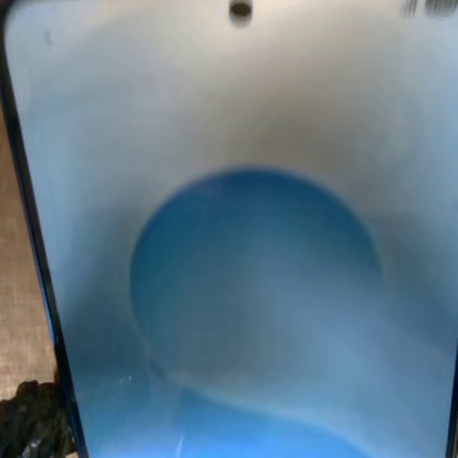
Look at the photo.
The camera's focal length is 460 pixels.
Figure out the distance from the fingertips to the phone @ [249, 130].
6 centimeters

